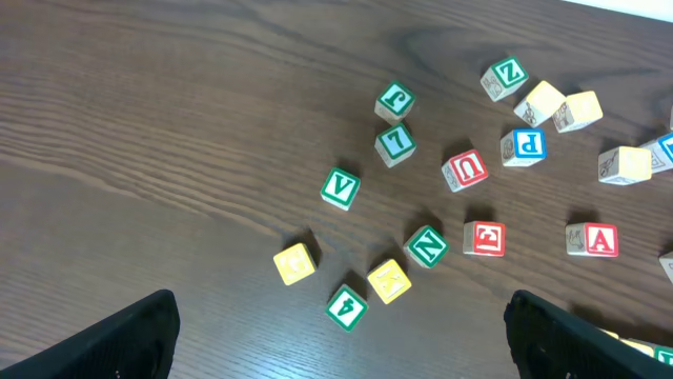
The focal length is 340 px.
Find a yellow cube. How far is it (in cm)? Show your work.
Position in the image: (389, 280)
Edges: (379, 266), (399, 295)
Apparent size = √((399 − 379)² + (295 − 266)²) = 35 px
Real size ≈ 3.1 cm
Depth = focal length × real size / apparent size = 340 × 3.1 / 35 = 30.1 cm
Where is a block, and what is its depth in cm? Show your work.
Position in the image: (506, 75)
Edges: (495, 64), (513, 92)
Apparent size = √((513 − 495)² + (92 − 64)²) = 33 px
Real size ≈ 3.4 cm
Depth = focal length × real size / apparent size = 340 × 3.4 / 33 = 35.0 cm
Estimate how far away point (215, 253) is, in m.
0.35
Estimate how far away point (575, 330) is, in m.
0.07
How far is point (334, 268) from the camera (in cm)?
34.7
